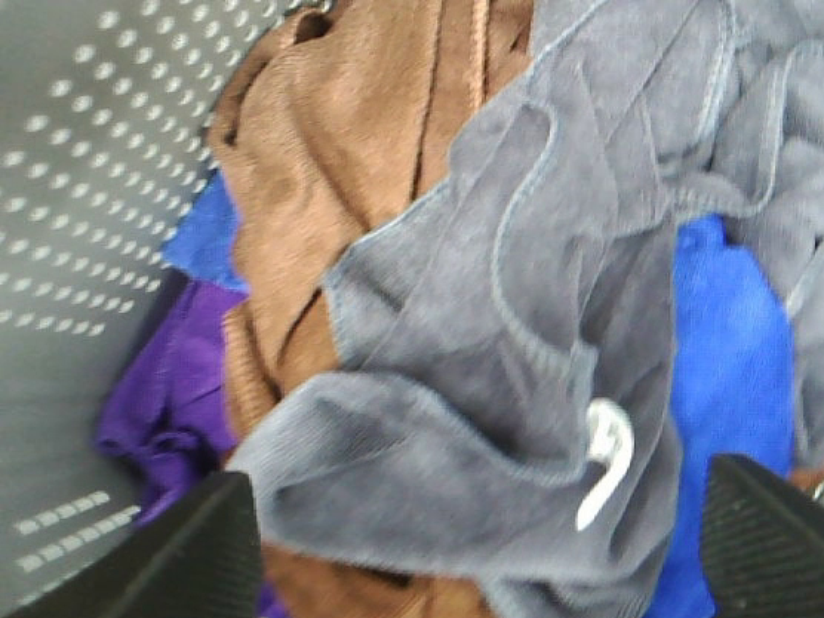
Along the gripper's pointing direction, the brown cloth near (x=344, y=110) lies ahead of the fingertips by 15.8 cm.
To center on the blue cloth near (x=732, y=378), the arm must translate right.
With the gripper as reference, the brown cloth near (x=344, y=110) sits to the left.
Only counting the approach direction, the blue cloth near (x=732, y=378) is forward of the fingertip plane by 12.7 cm.
